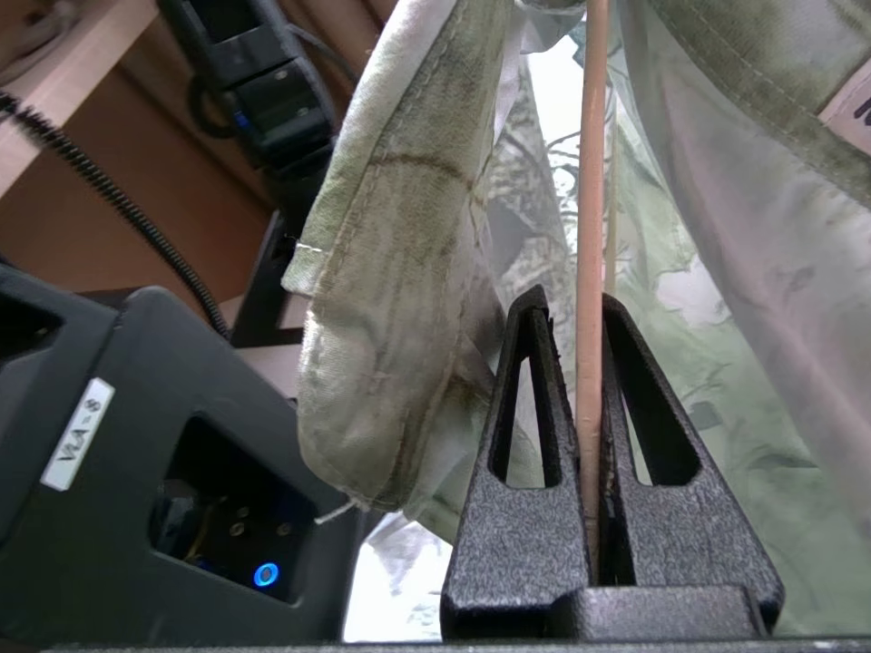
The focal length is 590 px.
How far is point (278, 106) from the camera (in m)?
0.468
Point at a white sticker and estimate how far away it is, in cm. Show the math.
Position in the image: (82, 427)
Endpoints: (52, 487), (104, 381)
Size in pixels = √((104 - 52)² + (487 - 381)²) = 118 px
Actual size ≈ 4.2 cm
Distance from the camera = focal length · actual size / size in pixels = 590 · 4.2 / 118 = 21.0 cm
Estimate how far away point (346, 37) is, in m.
1.198
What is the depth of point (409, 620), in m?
0.366
